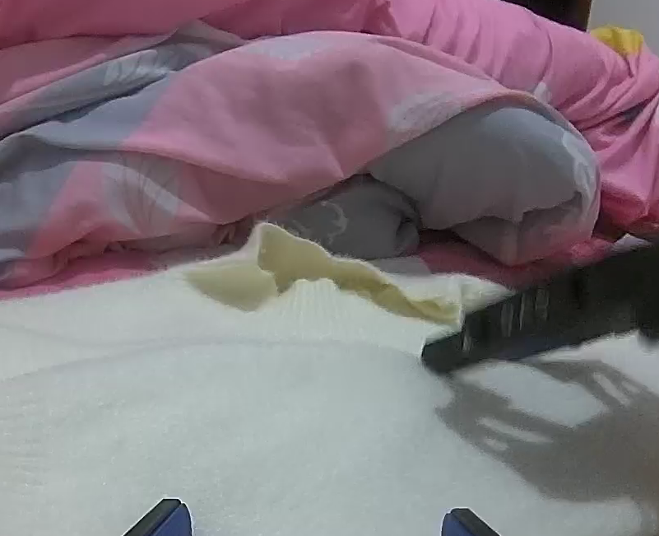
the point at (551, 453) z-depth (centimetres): 19.5
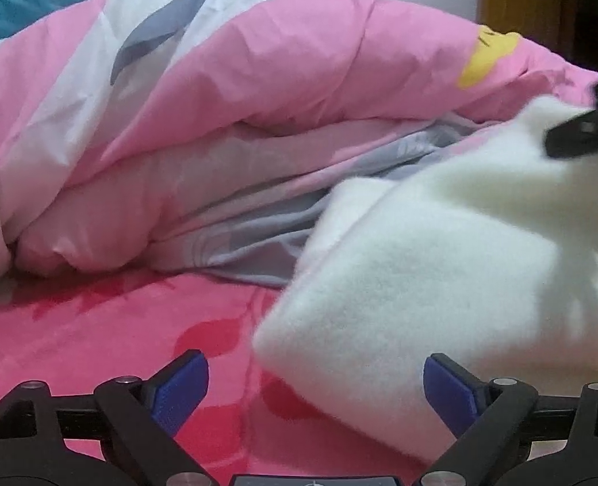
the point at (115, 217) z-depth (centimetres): 31.8
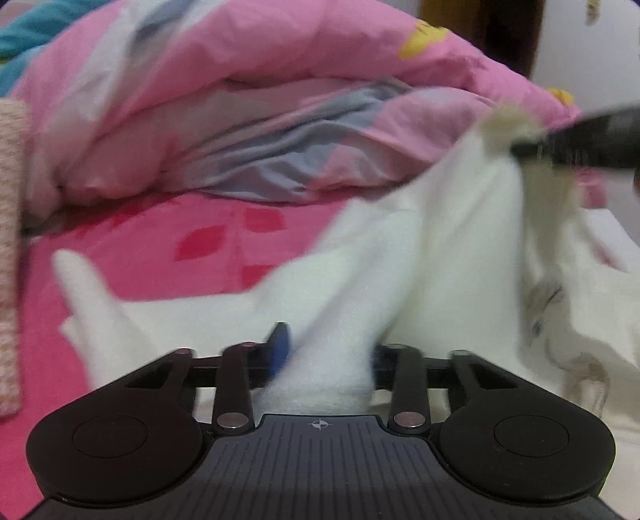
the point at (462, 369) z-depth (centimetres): 8.4
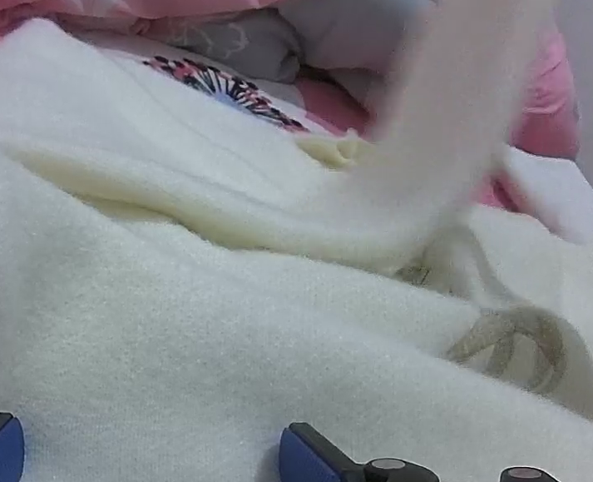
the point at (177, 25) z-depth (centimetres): 46.6
